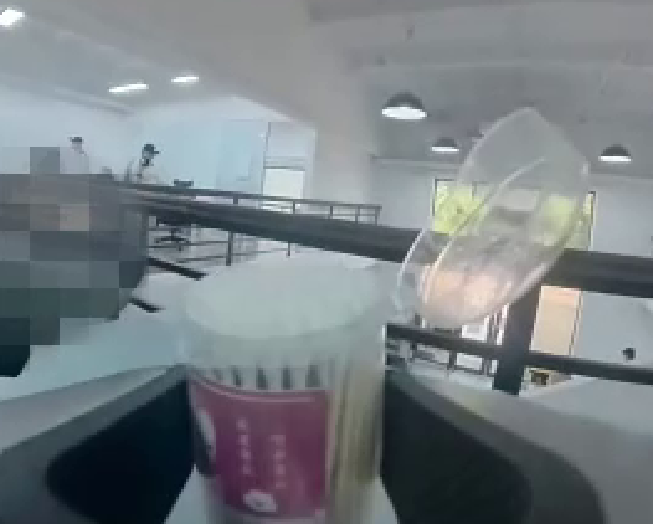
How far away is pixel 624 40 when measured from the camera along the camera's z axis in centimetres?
359.1

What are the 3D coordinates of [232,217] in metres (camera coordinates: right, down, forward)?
(-0.284, -0.130, 1.099)

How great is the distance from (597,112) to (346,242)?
6700 mm

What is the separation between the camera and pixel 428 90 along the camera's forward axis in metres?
5.894

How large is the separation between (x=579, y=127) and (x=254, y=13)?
5.843 meters

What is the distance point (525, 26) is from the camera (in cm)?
391.9

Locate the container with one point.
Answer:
(281, 415)

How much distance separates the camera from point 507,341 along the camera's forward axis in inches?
30.82

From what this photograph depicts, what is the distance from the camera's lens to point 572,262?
0.710m

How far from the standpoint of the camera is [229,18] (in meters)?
3.626

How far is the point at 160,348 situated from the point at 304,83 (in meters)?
5.315

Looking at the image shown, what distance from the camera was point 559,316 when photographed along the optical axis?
728.5 cm

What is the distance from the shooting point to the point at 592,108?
5.163 metres

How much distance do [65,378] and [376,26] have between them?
5.421m

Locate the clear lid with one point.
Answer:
[495,219]

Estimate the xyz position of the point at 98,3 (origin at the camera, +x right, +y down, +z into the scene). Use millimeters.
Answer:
(-2019, -2218, 2442)
